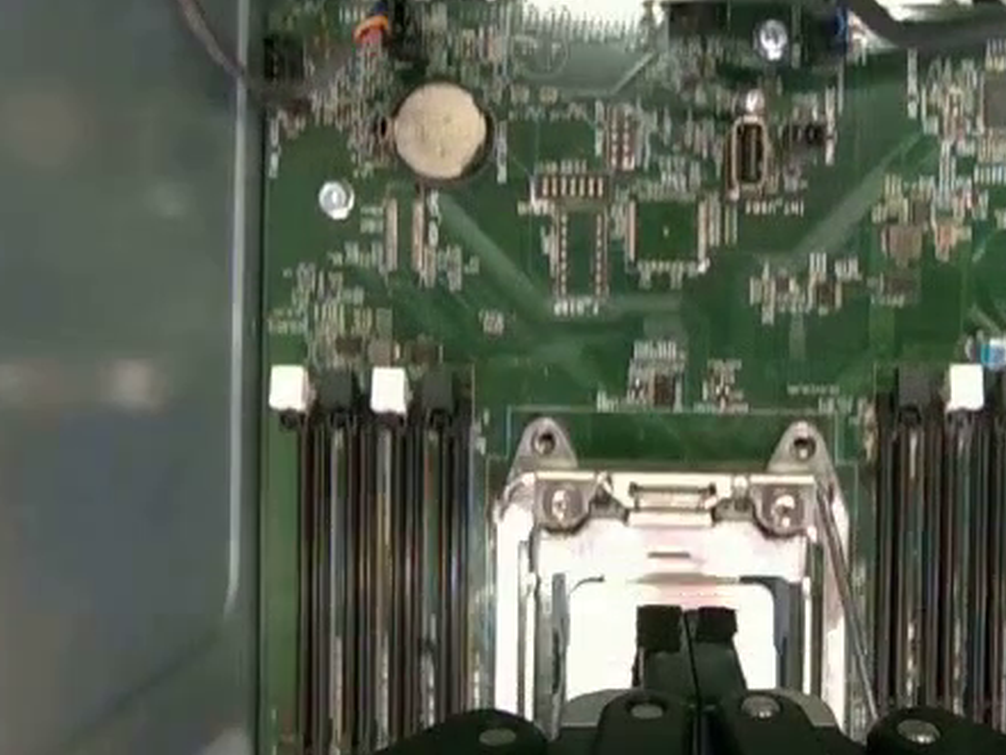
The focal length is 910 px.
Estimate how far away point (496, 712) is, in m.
0.108
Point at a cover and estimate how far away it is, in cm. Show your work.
Pixel: (601, 516)
Endpoints: (495, 576), (849, 579)
Apparent size = sqrt((849 - 495)**2 + (579 - 576)**2) = 354 px
Actual size ~ 7.6 cm
Distance from the camera = focal length * actual size / apparent size = 910 * 7.6 / 354 = 19.5 cm
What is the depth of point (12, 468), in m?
0.125
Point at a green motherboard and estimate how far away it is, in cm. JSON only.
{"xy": [667, 263], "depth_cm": 19.6}
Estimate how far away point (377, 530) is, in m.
0.195
